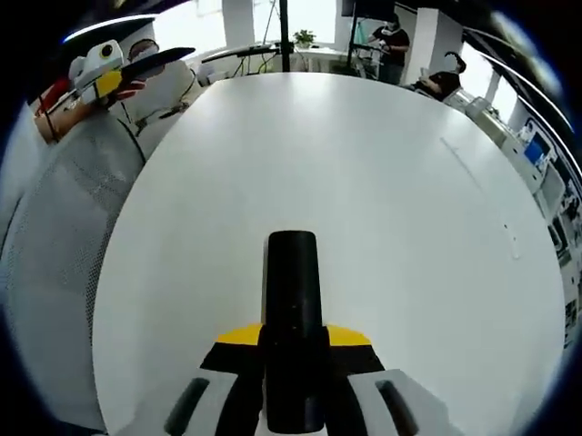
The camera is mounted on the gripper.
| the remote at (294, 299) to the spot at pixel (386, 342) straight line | 82 millimetres. |
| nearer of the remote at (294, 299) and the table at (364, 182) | The remote. |
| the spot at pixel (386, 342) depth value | 115 millimetres. |
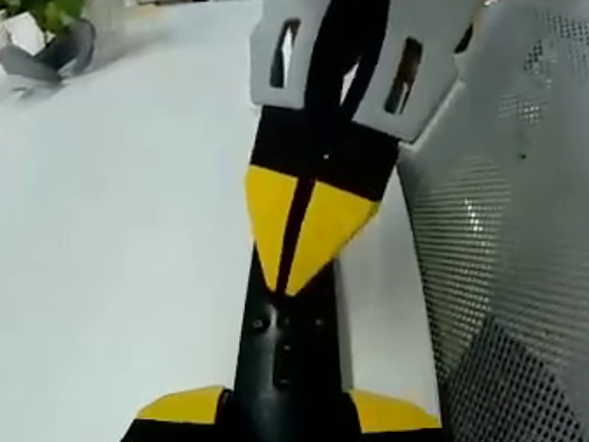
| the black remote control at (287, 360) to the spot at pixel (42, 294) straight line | 135 millimetres. |
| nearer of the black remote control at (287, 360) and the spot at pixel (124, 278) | The black remote control at (287, 360). |
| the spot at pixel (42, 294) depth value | 157 millimetres. |
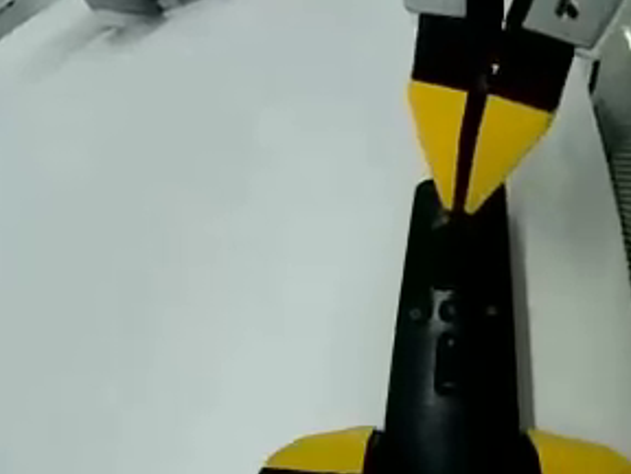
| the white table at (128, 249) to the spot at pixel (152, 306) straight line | 42 millimetres. |
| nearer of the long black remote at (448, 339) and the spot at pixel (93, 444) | The long black remote at (448, 339). |
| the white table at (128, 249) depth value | 215 millimetres. |
